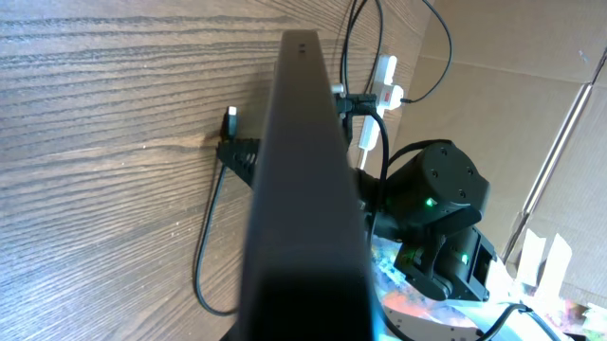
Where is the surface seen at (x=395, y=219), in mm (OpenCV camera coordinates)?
(86, 45, 289)

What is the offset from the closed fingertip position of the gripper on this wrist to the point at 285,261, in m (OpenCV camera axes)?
(-0.002, -0.020, -0.049)

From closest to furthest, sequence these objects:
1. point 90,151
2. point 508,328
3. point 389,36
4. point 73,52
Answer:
point 73,52
point 90,151
point 508,328
point 389,36

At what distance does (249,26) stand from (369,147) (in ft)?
1.56

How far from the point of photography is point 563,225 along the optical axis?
34.19 inches

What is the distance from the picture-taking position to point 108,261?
0.24 metres

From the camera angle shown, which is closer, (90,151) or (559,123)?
(90,151)

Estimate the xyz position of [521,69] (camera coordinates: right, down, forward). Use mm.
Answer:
(601, -282, 845)

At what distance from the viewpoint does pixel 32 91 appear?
164mm

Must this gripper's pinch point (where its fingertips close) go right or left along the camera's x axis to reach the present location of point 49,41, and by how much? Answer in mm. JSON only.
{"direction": "left", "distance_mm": 135}

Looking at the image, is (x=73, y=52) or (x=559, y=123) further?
(x=559, y=123)

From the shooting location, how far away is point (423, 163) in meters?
0.24

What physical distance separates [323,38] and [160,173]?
283mm

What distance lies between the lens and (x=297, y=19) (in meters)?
0.35

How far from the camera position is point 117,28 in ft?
0.62

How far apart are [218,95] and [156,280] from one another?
184mm

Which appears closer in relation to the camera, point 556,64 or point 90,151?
point 90,151

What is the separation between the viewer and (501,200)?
932mm

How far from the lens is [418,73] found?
0.99 metres

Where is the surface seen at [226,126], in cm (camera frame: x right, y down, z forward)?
(-7.6, -4.4, 30.0)

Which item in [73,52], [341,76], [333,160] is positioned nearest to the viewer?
[333,160]

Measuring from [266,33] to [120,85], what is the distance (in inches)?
6.28

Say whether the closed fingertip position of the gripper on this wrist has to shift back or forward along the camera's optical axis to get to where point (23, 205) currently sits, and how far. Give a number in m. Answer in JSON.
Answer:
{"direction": "forward", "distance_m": 0.081}

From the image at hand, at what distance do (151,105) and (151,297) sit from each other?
182mm

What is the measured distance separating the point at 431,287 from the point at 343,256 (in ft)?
0.94

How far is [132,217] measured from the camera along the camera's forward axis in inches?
9.57

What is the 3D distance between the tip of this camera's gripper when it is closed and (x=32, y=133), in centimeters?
17.7
